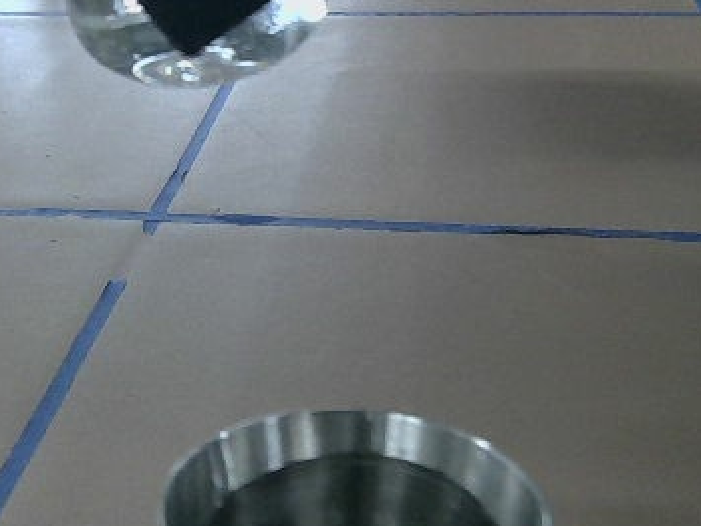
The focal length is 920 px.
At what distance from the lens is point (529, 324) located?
46.2 centimetres

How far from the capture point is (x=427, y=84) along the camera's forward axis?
0.73 meters

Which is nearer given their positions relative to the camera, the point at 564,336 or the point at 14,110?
the point at 564,336

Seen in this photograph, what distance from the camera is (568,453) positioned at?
15.12 inches

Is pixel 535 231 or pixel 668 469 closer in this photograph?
pixel 668 469

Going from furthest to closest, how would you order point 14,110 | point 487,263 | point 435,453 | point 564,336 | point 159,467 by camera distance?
point 14,110 > point 487,263 > point 564,336 > point 159,467 > point 435,453

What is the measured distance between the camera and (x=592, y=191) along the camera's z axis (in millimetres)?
579

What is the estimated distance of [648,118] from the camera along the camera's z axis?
673 millimetres

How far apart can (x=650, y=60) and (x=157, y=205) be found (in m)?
0.43

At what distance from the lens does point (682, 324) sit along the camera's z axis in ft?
1.51

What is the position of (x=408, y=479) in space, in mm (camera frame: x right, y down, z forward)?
(9, 35, 149)

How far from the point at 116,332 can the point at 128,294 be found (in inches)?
1.37

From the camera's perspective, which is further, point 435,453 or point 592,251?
point 592,251

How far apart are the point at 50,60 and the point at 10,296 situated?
384 mm

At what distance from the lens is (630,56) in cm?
77.9

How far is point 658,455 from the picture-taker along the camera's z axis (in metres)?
0.38

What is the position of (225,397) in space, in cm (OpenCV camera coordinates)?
(-5.7, 6.1, 41.3)

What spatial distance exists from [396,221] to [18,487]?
0.27 meters

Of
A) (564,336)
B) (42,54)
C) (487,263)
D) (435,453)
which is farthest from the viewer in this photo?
(42,54)

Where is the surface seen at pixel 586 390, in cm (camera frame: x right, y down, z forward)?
(10.4, 5.7, 41.9)

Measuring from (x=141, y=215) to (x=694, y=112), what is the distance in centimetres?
39.4

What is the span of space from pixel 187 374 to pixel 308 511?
288mm

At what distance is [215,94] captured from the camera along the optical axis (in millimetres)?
727
